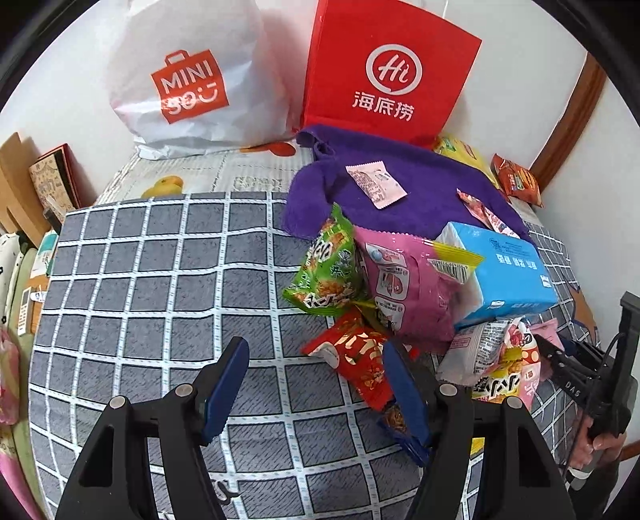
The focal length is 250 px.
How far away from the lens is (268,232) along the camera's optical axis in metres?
0.22

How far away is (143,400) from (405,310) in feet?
0.62

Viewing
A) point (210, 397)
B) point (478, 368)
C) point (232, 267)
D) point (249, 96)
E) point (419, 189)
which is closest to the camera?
point (210, 397)

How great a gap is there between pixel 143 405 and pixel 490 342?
21.0 cm

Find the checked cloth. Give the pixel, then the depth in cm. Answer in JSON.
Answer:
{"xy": [160, 280], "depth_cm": 17.6}

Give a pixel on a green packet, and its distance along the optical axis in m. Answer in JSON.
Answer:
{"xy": [327, 272], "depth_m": 0.158}

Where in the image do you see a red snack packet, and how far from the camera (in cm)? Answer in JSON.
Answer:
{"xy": [356, 359], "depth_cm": 15.0}

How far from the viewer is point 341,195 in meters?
0.27

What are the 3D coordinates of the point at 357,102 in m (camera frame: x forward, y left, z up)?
(0.288, -0.060, 0.254)

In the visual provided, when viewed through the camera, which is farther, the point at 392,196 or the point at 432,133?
the point at 432,133

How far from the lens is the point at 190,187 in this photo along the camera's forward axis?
24.8cm

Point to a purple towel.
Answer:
(400,176)

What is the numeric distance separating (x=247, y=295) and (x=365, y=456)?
5.68 inches

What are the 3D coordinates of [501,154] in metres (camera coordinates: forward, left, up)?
(0.447, -0.490, 0.325)

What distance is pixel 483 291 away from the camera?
158 millimetres

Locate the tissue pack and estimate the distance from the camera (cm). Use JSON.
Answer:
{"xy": [504, 272], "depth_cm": 17.0}

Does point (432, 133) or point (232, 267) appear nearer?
point (232, 267)

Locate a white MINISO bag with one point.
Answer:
[188,80]

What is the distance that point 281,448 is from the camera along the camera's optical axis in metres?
0.12

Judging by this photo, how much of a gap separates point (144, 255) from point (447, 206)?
0.37 meters

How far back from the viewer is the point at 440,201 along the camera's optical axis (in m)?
0.31

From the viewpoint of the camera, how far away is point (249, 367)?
0.15 m

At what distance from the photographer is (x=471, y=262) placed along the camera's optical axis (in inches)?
6.40
